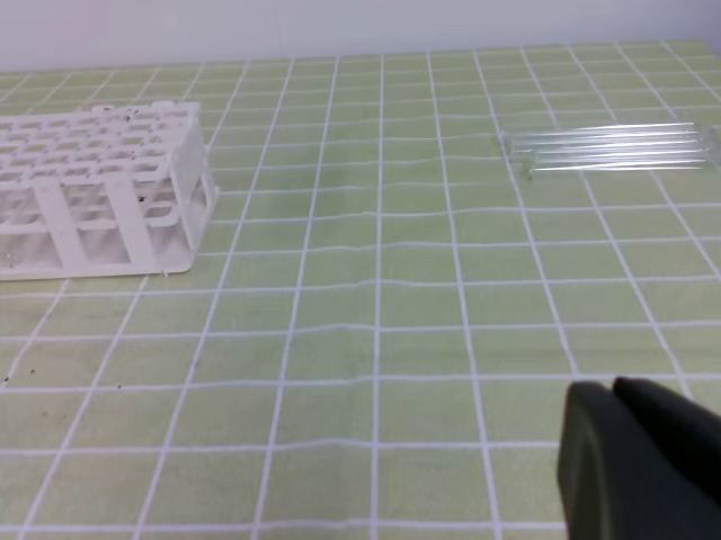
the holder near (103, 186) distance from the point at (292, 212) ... 13.0cm
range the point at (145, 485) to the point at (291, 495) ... 6.4cm
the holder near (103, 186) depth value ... 39.3cm
